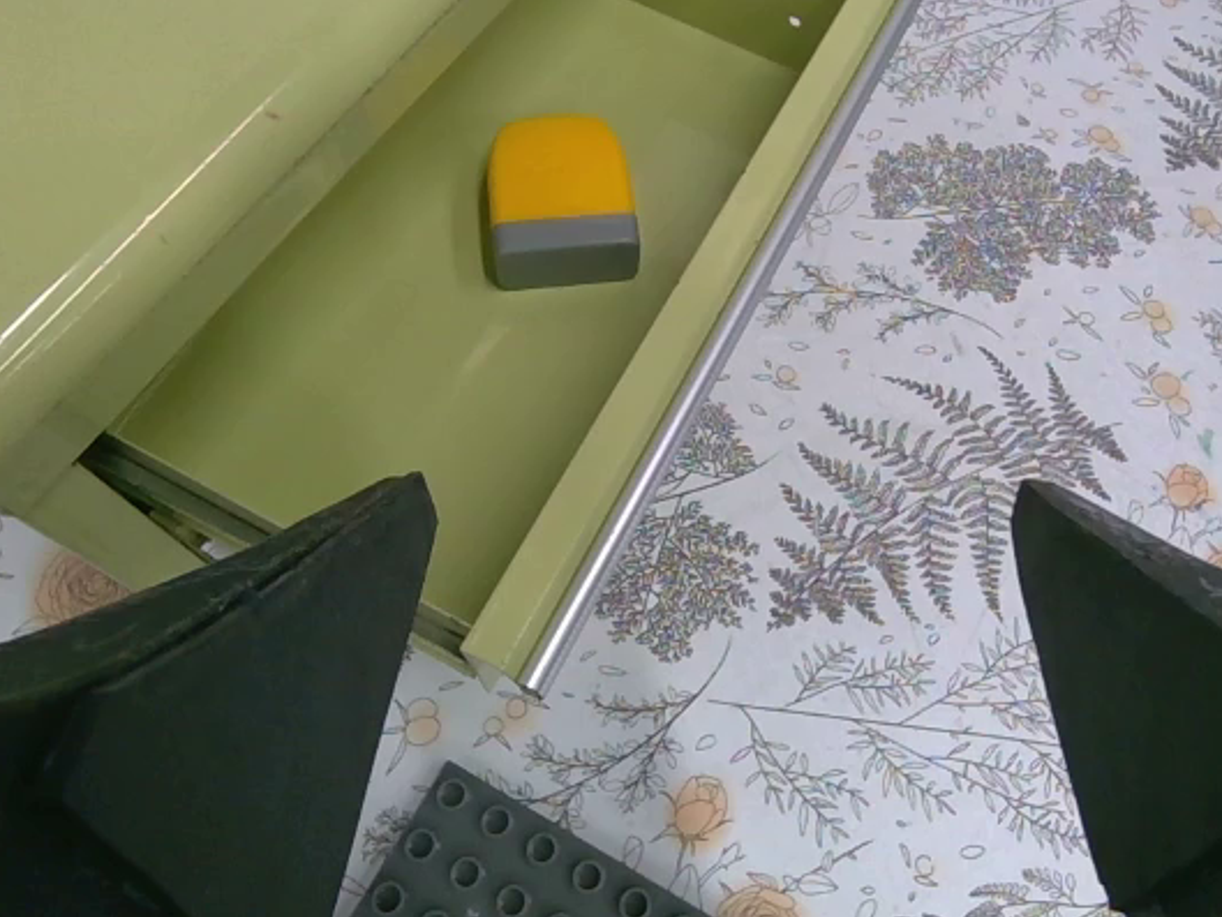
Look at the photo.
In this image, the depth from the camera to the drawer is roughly 11 in.
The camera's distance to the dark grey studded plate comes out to 12 in.
